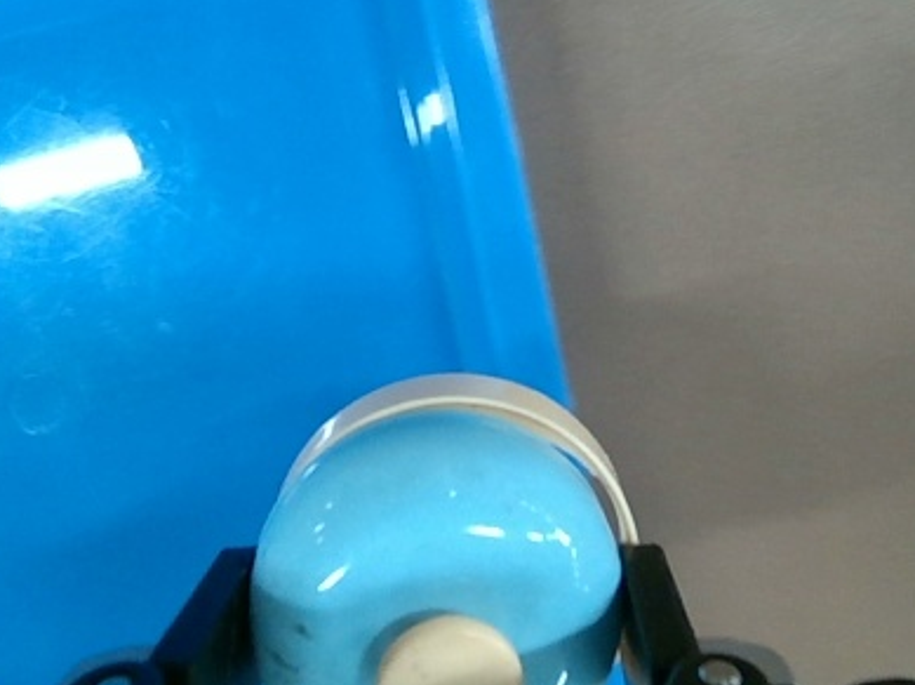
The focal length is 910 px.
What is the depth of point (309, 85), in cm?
22.5
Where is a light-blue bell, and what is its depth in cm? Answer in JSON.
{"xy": [438, 617], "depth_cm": 12.5}
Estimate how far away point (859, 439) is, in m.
0.236
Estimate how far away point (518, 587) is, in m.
0.127
